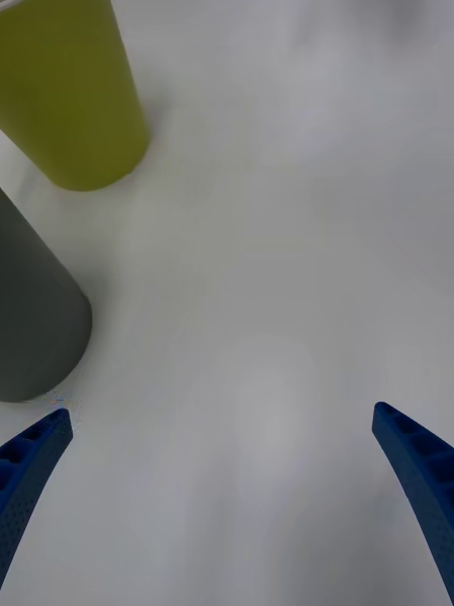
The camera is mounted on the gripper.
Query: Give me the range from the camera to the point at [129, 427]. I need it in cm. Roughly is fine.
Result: Around 39 cm.
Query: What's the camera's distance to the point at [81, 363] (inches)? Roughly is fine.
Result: Around 17 in.
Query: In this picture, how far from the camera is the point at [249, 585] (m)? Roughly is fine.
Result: Around 0.32 m.
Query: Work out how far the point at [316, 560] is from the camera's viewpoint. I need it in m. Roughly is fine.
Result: Around 0.32 m.
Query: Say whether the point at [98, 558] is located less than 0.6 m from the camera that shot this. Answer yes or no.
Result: Yes.
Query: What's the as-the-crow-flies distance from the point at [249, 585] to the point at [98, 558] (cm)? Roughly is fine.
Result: Around 13 cm.
